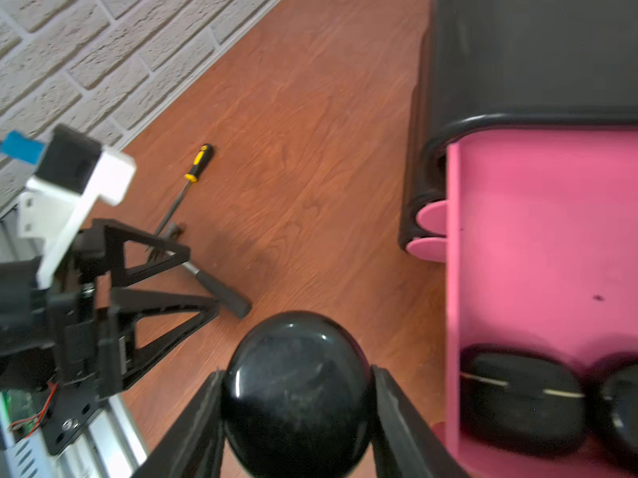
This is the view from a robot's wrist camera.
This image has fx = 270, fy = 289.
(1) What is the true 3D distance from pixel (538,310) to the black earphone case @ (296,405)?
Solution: My estimate is 14.9cm.
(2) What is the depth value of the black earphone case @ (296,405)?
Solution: Around 7.8cm.
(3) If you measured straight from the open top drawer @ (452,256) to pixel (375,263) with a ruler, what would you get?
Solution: Roughly 15.9cm in a straight line.
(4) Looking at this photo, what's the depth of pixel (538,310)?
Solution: 15.6cm or so.
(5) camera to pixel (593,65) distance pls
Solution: The camera is 13.2cm from pixel (593,65).
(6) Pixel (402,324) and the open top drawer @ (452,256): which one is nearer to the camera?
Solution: It's the open top drawer @ (452,256).
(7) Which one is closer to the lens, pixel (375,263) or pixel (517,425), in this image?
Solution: Pixel (517,425) is closer.
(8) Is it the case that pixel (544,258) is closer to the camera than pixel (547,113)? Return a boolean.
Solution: False
